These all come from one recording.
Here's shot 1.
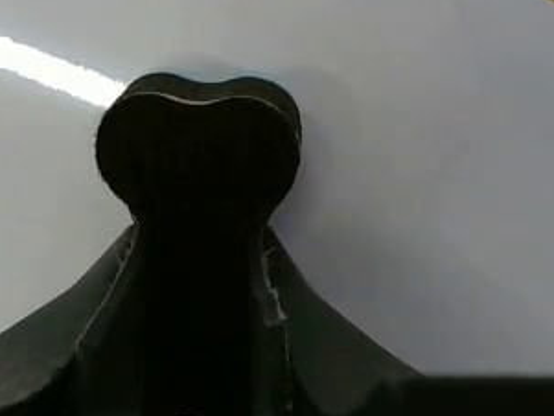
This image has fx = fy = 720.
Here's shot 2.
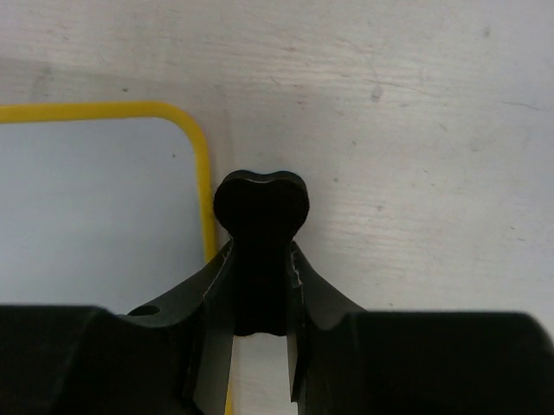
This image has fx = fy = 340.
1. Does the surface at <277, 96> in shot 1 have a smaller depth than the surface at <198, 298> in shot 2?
no
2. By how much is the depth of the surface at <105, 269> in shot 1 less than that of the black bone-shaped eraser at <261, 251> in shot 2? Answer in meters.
0.021 metres
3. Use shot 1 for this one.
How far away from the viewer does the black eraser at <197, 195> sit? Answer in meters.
about 0.135 metres
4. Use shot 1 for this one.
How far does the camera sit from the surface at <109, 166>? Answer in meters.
about 0.133 metres
